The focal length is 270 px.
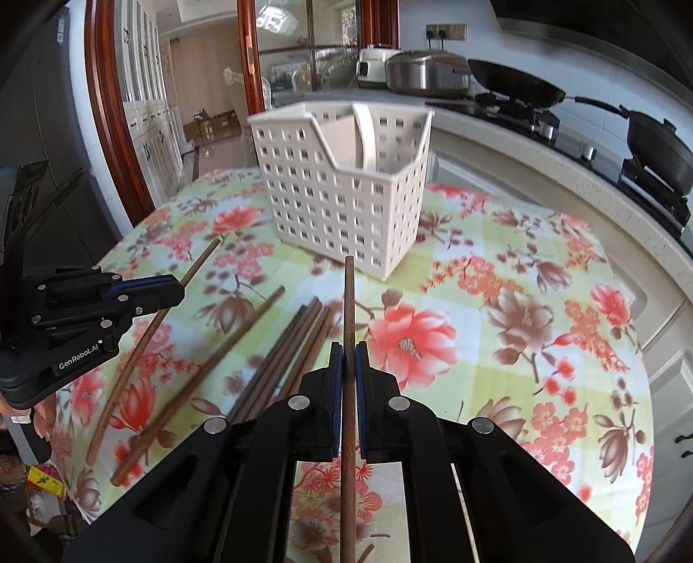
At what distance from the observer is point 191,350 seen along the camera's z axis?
205 mm

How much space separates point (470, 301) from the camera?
0.233m

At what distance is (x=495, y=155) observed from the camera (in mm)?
438

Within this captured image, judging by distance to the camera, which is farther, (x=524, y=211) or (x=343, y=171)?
(x=524, y=211)

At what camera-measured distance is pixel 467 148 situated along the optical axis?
0.498m

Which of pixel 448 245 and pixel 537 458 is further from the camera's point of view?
pixel 448 245

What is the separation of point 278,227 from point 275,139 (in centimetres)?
10.7

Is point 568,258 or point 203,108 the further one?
point 203,108

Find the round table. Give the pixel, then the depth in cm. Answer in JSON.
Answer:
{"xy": [542, 347], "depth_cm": 19.0}

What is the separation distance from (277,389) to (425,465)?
153 mm

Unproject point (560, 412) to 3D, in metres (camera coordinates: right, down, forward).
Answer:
(0.170, 0.101, 0.146)

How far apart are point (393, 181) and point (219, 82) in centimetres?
616.3

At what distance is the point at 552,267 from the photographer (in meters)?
0.261

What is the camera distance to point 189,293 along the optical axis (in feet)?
0.836

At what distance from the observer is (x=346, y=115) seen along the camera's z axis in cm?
22.9

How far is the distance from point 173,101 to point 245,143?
2782mm

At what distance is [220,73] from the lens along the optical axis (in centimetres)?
371.9

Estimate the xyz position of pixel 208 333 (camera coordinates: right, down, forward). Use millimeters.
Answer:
(-128, 43, 218)
